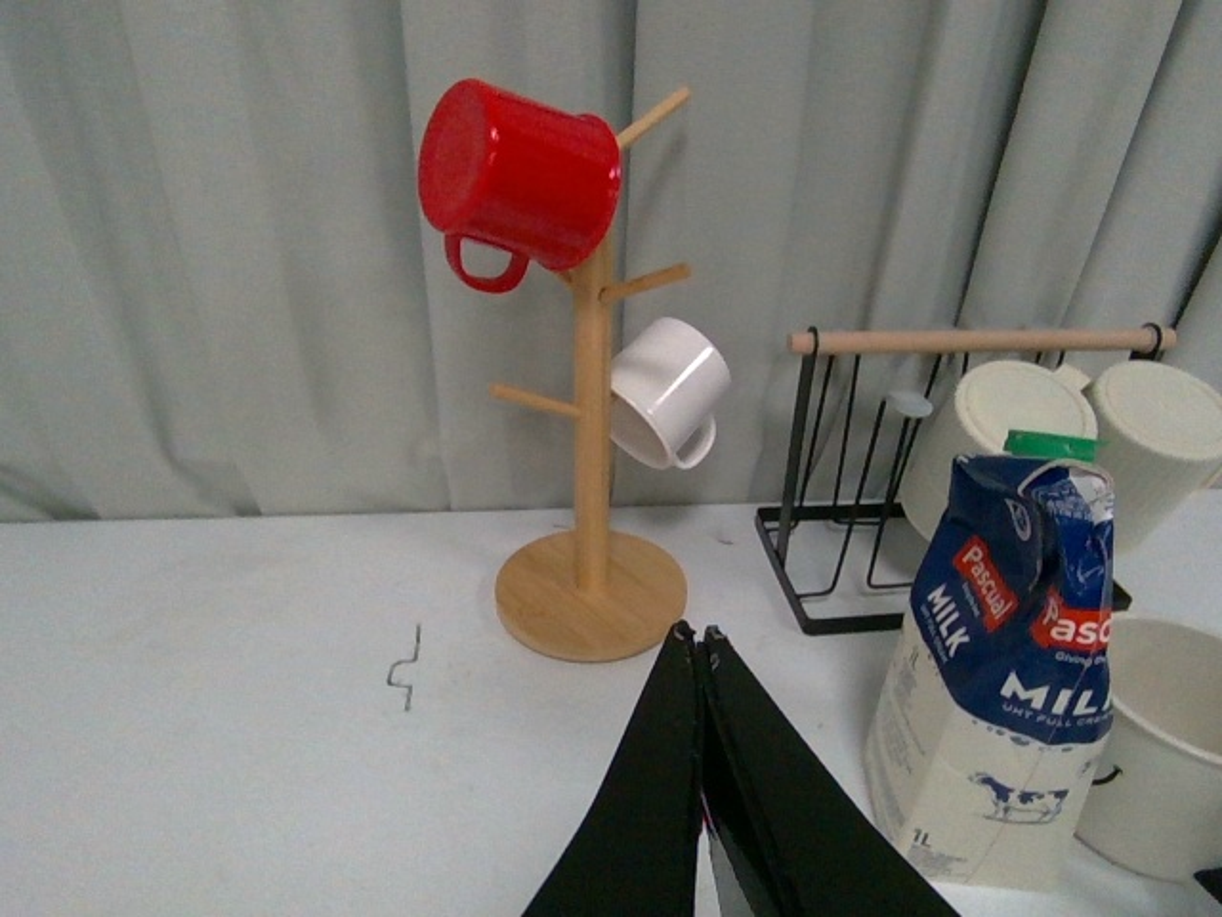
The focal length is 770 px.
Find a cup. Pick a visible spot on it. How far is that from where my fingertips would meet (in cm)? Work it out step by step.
Where the fingertips would meet: pixel (678, 631), depth ≈ 10.2 cm
Cup: pixel (669, 377), depth ≈ 44.5 cm
Ahead = object depth − fingertip depth = 44.5 − 10.2 = 34.3 cm
Right of the fingertips ≈ 2.5 cm
Down from the fingertips ≈ -7.6 cm
Distance = √(ahead² + right² + down²) = √(34.3² + 2.5² + (-7.6)²) = 35.2 cm
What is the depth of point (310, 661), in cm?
45.4
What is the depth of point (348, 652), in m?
0.463
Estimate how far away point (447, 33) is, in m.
0.392
